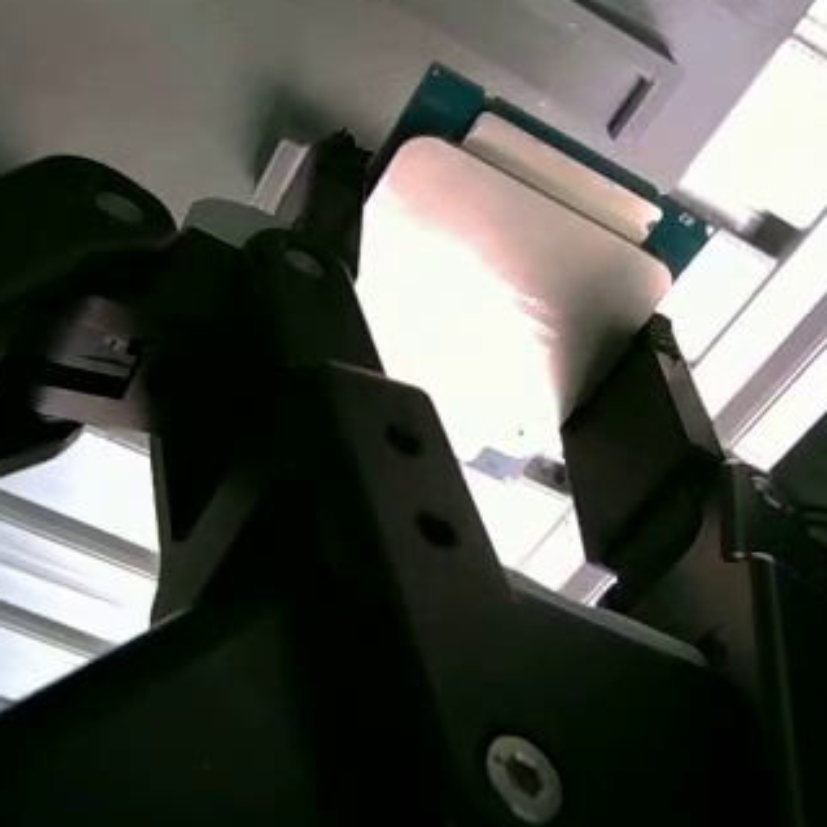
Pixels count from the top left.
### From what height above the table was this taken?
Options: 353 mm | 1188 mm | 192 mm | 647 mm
192 mm

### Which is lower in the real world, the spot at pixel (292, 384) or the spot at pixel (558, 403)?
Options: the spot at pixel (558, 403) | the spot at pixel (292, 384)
the spot at pixel (558, 403)

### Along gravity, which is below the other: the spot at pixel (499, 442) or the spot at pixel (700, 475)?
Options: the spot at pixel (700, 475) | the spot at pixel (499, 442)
the spot at pixel (499, 442)

